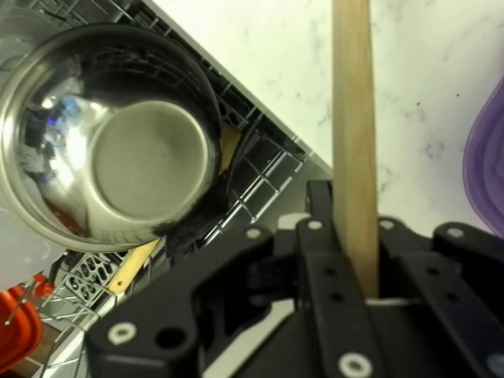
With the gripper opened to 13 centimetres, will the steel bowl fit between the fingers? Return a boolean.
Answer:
False
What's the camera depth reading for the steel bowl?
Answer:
Roughly 42.0 centimetres from the viewpoint.
